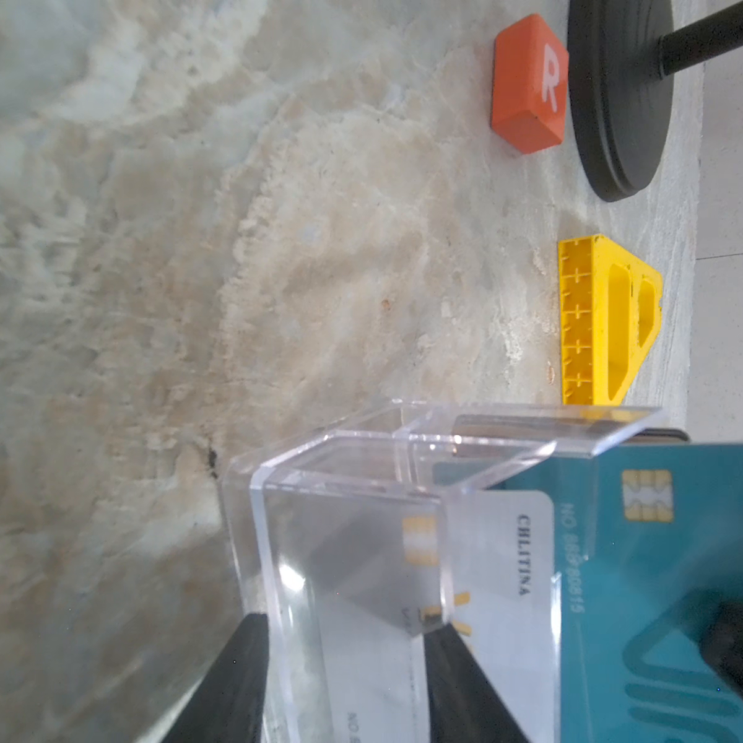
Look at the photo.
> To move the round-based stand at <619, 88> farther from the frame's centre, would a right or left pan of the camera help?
left
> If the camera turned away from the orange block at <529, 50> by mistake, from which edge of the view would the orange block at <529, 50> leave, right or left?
right
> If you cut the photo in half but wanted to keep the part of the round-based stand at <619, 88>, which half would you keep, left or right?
right
